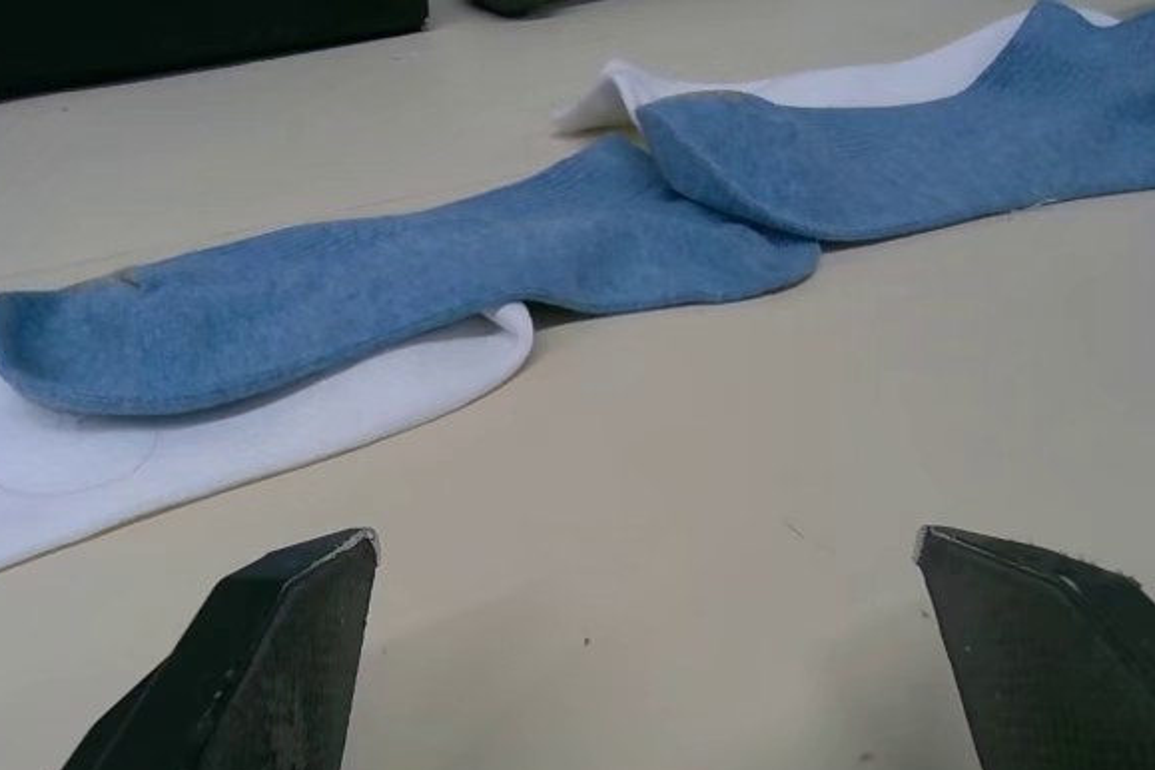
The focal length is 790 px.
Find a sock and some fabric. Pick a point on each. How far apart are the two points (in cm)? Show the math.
Sock: pixel (228, 324), depth ≈ 19.3 cm
Fabric: pixel (936, 74), depth ≈ 30.6 cm
Gap across the image ≈ 25.8 cm
Depth gap = 30.6 - 19.3 = 11.3 cm
Total distance = sqrt(gap across the image^2 + depth gap^2) = sqrt(25.8^2 + 11.3^2) = 28.2 cm
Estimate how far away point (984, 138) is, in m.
0.259
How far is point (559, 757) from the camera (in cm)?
11.4
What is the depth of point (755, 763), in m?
0.112
